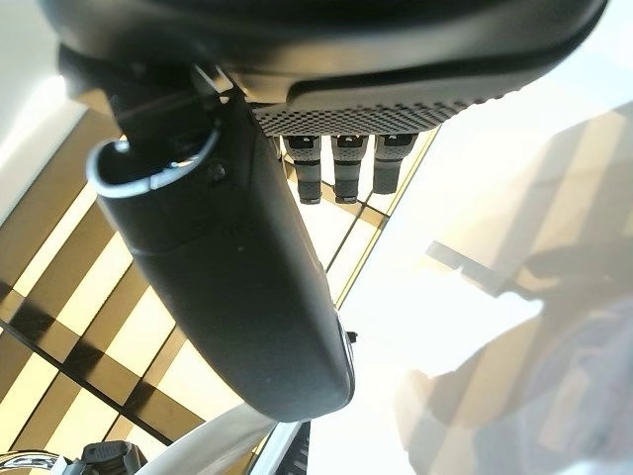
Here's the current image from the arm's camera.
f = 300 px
range to point <296, 354>: 76 millimetres
point <605, 72> distance from viewpoint: 189 millimetres
point <577, 220> or point <428, 384> farther away: point <428, 384>
Euclidean point <296, 354>–point <300, 364>: 5 millimetres
point <605, 72> / point <577, 220> distance: 133 millimetres
